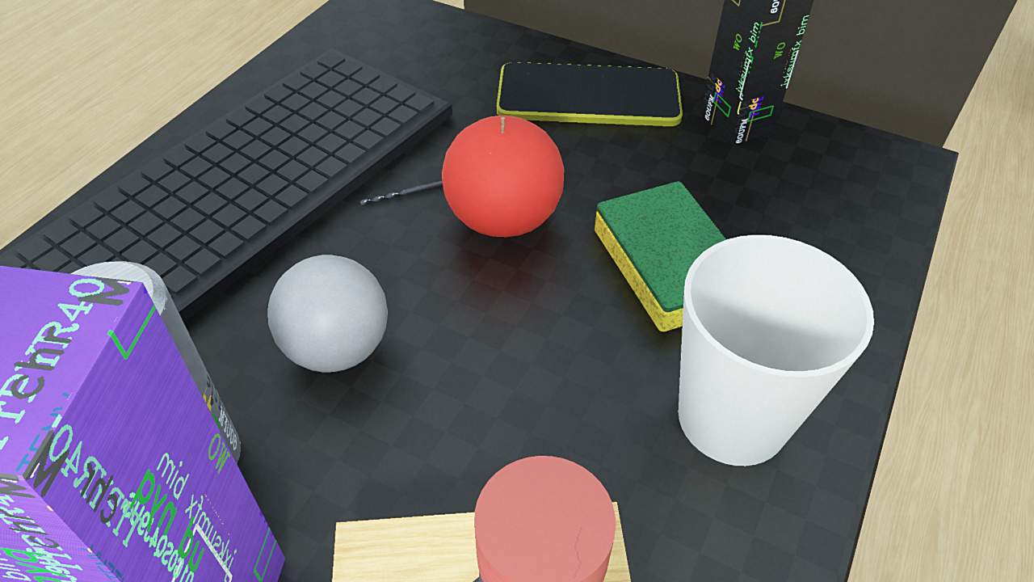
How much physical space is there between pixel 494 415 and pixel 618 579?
0.131 metres

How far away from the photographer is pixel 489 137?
505mm

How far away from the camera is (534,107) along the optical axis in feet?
2.077

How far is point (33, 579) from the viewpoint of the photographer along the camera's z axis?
263 millimetres

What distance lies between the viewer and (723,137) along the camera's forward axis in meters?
0.622

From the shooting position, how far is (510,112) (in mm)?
630

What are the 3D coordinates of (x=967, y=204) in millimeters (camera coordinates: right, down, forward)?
(837, -161, 1504)

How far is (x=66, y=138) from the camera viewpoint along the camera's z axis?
1.613m

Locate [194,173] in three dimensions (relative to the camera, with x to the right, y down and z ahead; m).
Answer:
(-0.226, -0.082, 0.566)

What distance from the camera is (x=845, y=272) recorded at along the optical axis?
0.393m

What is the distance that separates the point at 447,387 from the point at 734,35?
0.321 metres

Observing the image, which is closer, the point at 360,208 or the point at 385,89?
the point at 360,208

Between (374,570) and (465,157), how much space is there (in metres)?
0.255

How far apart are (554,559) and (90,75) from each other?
191.6 cm

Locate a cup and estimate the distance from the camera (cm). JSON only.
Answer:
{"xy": [768, 327], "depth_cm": 44.3}

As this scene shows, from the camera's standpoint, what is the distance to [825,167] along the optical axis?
60.1 cm

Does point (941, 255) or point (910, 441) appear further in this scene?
point (941, 255)

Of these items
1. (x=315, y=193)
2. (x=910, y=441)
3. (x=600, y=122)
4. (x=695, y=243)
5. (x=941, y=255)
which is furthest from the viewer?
(x=941, y=255)
